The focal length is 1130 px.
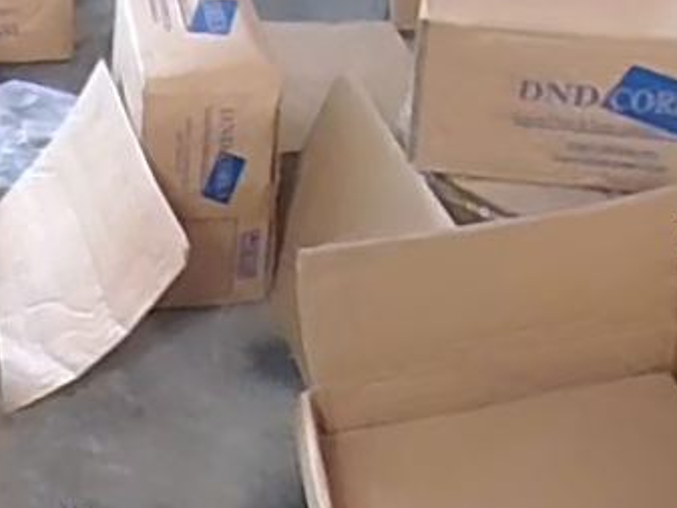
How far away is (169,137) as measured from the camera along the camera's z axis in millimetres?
1091

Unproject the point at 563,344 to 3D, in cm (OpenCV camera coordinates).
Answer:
(17.5, 7.2, 95.8)

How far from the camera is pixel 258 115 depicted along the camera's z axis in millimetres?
1102

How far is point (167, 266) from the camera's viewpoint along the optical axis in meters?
1.030

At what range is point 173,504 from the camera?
1.051 metres

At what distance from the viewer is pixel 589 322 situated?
0.951m

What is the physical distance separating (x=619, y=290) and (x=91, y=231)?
51.1 cm

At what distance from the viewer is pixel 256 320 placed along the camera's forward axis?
125.7 cm

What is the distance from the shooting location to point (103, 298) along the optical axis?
1085 mm

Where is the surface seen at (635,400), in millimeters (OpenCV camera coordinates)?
(234, 119, 978)

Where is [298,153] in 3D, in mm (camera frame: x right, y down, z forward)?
(-49, -112, 1257)

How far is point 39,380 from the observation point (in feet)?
3.508

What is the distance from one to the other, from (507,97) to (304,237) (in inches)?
13.91

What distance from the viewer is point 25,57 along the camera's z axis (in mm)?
1628
